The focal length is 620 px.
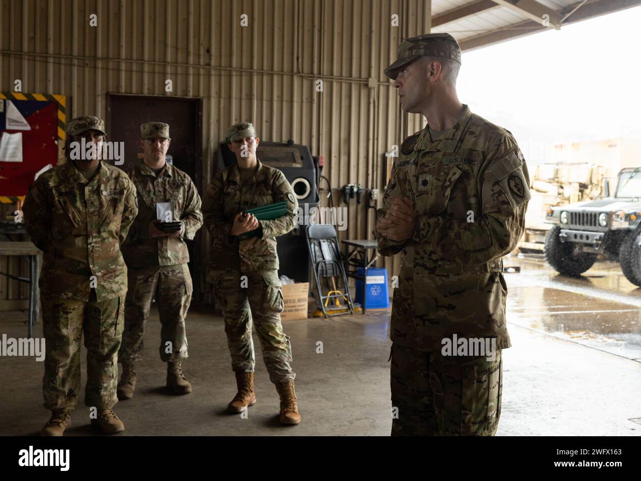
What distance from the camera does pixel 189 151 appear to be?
296 inches

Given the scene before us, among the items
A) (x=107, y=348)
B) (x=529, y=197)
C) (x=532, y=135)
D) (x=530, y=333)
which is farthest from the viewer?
(x=532, y=135)

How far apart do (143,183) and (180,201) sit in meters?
0.28

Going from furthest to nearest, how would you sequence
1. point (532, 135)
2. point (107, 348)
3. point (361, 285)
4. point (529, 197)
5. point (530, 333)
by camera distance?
point (532, 135) > point (361, 285) > point (530, 333) > point (107, 348) > point (529, 197)

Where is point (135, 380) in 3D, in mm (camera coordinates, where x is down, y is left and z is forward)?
(965, 1280, 4300)

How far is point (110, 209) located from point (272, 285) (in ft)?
3.41

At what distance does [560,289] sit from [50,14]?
312 inches

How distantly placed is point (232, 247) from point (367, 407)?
140cm

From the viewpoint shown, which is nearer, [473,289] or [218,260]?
[473,289]

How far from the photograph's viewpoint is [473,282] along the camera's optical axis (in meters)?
2.17

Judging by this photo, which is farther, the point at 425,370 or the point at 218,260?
the point at 218,260

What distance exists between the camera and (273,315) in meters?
3.82

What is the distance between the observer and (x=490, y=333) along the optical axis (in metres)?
2.15

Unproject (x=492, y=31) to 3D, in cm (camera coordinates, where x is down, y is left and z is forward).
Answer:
(-361, -299, 1077)

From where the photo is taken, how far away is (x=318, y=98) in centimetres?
796

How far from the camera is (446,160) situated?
2194 millimetres

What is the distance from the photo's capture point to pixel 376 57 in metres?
8.20

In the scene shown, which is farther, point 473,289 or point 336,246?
point 336,246

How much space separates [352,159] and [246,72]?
1753 mm

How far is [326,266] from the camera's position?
24.4 feet

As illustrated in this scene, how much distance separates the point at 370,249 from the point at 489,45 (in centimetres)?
520

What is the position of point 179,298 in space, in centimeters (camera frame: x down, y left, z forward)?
(40, 97, 430)

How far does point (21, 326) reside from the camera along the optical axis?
626cm
